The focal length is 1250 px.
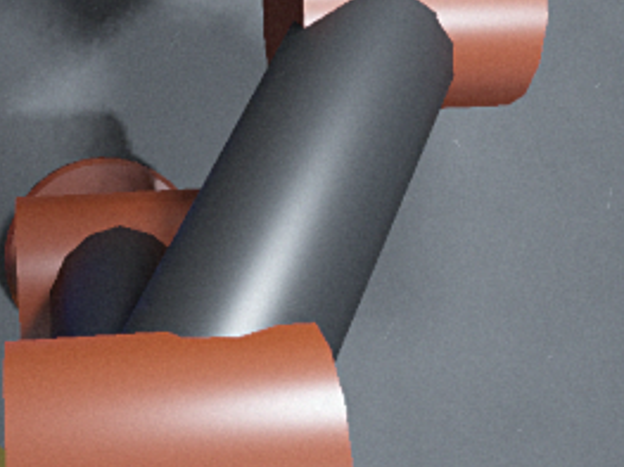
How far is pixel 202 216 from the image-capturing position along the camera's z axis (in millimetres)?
503

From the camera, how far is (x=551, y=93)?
3.125 ft

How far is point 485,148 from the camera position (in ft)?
3.102

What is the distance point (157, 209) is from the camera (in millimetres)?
718
